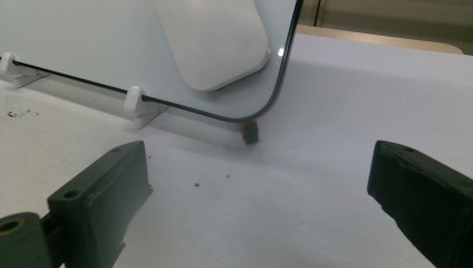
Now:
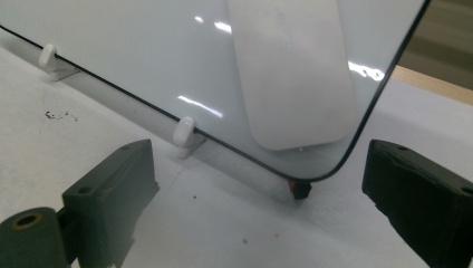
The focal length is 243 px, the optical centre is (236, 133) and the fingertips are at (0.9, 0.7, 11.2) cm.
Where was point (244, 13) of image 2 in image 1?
out of view
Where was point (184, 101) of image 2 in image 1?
[131, 74]
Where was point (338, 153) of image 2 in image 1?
[270, 84]
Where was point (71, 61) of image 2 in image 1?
[29, 64]
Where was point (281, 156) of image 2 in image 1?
[221, 101]
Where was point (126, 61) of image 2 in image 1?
[77, 51]
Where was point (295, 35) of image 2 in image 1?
out of view
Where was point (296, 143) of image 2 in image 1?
[223, 77]
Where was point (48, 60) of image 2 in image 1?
[7, 67]
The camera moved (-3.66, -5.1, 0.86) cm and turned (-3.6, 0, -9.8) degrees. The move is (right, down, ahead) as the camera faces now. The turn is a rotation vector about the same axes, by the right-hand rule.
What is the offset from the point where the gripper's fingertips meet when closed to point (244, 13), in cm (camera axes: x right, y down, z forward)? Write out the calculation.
Same point in image 1: out of view, so can't triangulate
Depth ≈ 15.5 cm
Right of the camera = (x − centre x) × depth ÷ focal length = (244 − 236) × 15.5 ÷ 243 = 0.5 cm
Down from the camera = (y − centre y) × depth ÷ focal length = (13 − 133) × 15.5 ÷ 243 = -7.7 cm
From the fingertips = (right, down, depth) − fingertips = (0.5, -7.7, 15.5) − (0.9, 0.7, 11.2) = (-0.4, -8.4, 4.3) cm
Would closing now pinch that exact spot? no
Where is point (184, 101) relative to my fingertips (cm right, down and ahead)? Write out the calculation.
Same point in image 1: (131, 74)
Lens distortion: small
Without the rotation = (131, 74) rotated by (3.6, 0, 9.8) degrees = (142, 40)
Disparity in y = 40 − 101 = -61 px
Pixels from centre = 40 − 133 = -93 px
Depth = (focal length × move down − pixels from centre × move ahead) ÷ disparity = (243 × (-5.1) − (-93) × 0.86) ÷ (-61) = (-1239.3 − (-79.98)) ÷ (-61) = -1159.32 ÷ (-61) = 19.0 cm
Right of the camera = (x − centre x) × depth ÷ focal length = (184 − 236) × 19.0 ÷ 243 = -4.1 cm
Down from the camera = (y − centre y) × depth ÷ focal length = (101 − 133) × 19.0 ÷ 243 = -2.5 cm
From the fingertips = (right, down, depth) − fingertips = (-4.1, -2.5, 19.0) − (0.9, 0.7, 11.2) = (-5.0, -3.2, 7.8) cm
Would closing now pinch that exact spot? no
